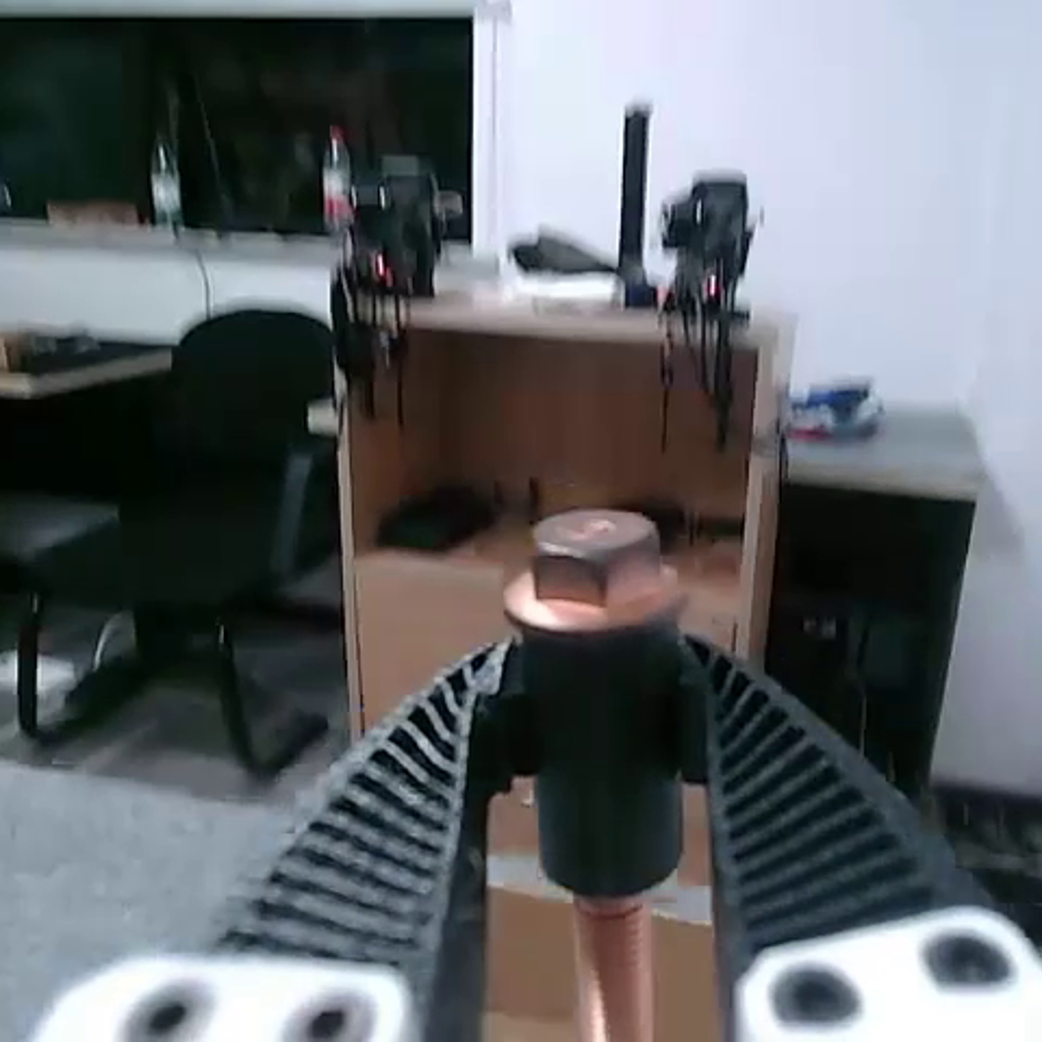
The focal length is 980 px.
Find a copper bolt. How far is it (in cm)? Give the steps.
Pixel: (613, 928)
Opposite edges: (578, 970), (650, 970)
Size in pixels = 650 − 578 = 72 px
True size ≈ 1.0 cm
Depth = focal length × true size / size in pixels = 980 × 1.0 / 72 = 13.6 cm
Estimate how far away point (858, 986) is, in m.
0.076
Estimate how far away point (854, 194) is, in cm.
153.4
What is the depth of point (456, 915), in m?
0.089
